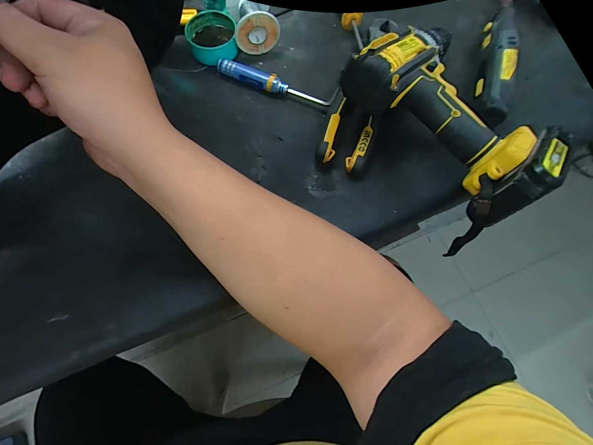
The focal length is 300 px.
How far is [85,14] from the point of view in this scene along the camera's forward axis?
0.208 m

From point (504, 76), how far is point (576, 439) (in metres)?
0.350

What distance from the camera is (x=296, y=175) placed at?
0.334m

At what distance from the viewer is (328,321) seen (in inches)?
9.23

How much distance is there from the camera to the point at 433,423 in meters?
0.180

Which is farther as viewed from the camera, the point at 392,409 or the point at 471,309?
the point at 471,309

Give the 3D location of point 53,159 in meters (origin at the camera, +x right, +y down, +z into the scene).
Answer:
(-0.265, -0.069, 0.329)

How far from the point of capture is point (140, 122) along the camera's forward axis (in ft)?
0.663

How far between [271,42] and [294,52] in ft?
0.106

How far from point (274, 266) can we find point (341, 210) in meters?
0.128

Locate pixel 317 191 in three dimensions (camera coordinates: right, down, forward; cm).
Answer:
(2.3, -3.4, 33.1)

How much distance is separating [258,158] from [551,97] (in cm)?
37.4

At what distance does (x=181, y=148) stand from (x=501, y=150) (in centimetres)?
26.7

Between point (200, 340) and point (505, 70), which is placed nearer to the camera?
point (505, 70)

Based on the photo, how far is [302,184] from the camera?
0.330 meters

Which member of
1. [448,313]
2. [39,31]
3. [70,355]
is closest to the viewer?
[39,31]

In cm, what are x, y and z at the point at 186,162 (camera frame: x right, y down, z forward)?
(-7.7, -4.2, 21.2)

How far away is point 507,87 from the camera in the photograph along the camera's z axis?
346 millimetres

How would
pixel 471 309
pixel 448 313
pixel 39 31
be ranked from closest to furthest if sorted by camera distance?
pixel 39 31
pixel 471 309
pixel 448 313

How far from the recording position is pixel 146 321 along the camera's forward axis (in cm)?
28.7

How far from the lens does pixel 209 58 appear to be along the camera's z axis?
14.63 inches

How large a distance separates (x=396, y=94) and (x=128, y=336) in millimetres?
334

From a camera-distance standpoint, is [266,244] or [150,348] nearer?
[266,244]
